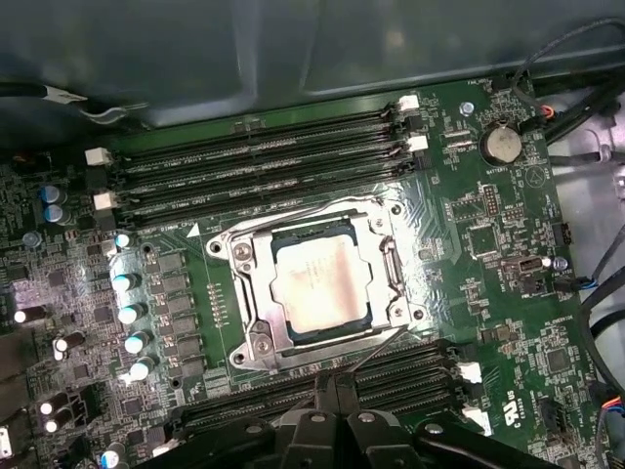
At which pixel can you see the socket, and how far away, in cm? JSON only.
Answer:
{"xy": [317, 287], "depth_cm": 18.9}

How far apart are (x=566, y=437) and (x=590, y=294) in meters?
0.082

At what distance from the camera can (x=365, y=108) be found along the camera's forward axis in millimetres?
202

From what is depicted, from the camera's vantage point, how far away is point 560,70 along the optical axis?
23.4cm

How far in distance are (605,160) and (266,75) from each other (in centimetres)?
21.5

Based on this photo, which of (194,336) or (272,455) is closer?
(272,455)

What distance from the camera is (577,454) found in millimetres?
212

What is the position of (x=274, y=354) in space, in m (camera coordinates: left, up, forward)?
(0.018, -0.057, 0.190)

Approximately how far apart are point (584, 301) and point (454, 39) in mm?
147

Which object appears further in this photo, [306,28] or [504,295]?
[504,295]

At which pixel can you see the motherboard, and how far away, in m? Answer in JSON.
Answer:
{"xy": [488, 283], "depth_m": 0.210}

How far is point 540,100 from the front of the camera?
23.7 cm

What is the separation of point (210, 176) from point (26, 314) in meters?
0.101

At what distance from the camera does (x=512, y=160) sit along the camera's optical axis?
0.208m

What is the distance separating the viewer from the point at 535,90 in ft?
0.769

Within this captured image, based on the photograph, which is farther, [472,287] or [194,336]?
[472,287]

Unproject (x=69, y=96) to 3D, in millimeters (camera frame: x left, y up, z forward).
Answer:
(90, 53, 143)

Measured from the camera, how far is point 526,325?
212mm

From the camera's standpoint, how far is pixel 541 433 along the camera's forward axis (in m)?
0.210
